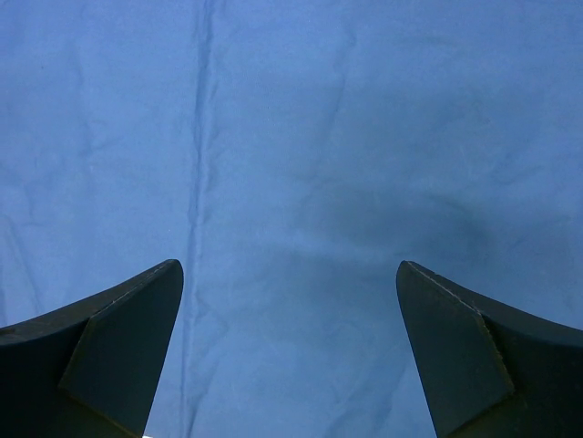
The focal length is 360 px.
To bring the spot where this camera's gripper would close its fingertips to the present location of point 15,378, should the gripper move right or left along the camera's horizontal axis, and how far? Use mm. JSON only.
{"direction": "left", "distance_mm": 44}

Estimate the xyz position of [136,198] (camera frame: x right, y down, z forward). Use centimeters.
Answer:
(-11.7, -1.5, 27.4)

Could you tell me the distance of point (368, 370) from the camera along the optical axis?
26.8 cm

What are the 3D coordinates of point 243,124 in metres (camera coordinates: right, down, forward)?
(-0.033, -0.066, 0.255)

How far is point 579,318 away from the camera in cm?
24.3

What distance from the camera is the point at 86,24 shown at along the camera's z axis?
0.26 m

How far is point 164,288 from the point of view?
12.9cm

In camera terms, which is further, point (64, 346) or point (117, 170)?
point (117, 170)

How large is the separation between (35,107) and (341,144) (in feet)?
0.77

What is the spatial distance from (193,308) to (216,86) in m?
0.17

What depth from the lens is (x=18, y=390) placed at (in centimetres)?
6.2

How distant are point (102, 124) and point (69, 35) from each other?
0.226ft

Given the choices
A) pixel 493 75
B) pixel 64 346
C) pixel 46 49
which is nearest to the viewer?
pixel 64 346

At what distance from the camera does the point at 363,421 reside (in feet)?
0.90

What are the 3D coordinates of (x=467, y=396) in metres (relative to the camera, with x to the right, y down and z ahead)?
(0.044, 0.044, 0.088)

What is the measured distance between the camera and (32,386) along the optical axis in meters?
0.07

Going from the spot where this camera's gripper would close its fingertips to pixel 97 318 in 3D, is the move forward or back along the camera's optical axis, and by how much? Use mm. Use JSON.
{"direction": "back", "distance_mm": 63}

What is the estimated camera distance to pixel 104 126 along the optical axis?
0.27 metres

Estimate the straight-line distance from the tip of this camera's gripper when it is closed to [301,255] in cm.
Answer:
11.4

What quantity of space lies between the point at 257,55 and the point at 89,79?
0.13 m

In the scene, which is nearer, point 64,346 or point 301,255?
point 64,346

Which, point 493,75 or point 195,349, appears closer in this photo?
point 493,75

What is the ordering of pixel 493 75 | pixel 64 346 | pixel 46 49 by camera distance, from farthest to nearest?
1. pixel 46 49
2. pixel 493 75
3. pixel 64 346

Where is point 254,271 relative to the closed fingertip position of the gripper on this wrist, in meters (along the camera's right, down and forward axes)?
(-0.023, 0.021, 0.120)

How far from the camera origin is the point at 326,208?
256 millimetres

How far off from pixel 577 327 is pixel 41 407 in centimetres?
30.5

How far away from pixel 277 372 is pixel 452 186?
189 mm
